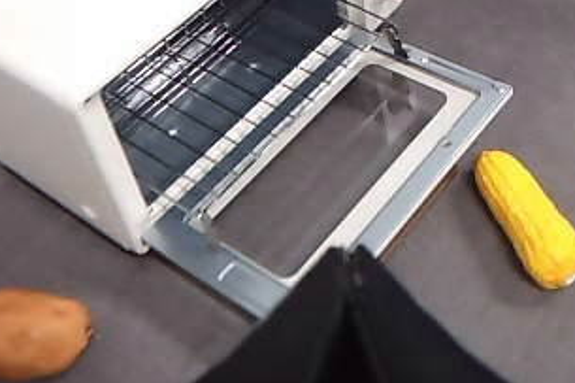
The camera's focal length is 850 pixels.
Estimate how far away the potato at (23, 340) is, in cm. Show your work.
Real size: about 6.2 cm
Opposite edges: (23, 289), (23, 380)
Size in the image = 380 - 289 = 91 px
Distance = focal length * real size / size in the image = 850 * 6.2 / 91 = 57.9 cm
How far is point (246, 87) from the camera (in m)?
0.77
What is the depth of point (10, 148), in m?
0.68
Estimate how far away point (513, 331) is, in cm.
61.9
